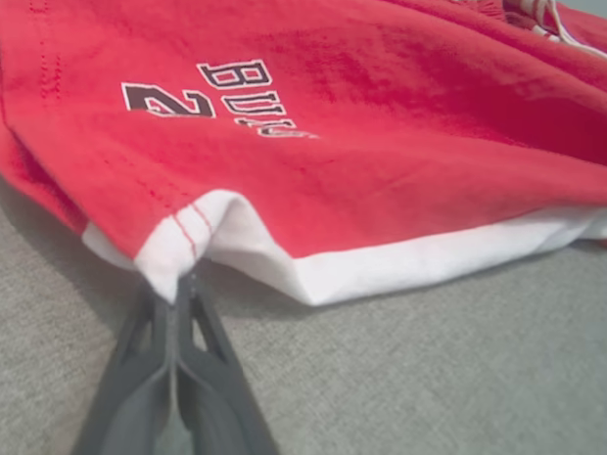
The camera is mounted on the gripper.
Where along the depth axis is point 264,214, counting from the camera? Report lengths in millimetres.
143 mm.
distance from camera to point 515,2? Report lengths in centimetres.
37.9 cm.
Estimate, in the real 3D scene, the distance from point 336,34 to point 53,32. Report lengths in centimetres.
10.5 cm.
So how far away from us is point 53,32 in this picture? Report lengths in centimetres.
14.9 cm.
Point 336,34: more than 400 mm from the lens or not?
No.
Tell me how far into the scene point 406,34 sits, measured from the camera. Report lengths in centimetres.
20.4 cm.
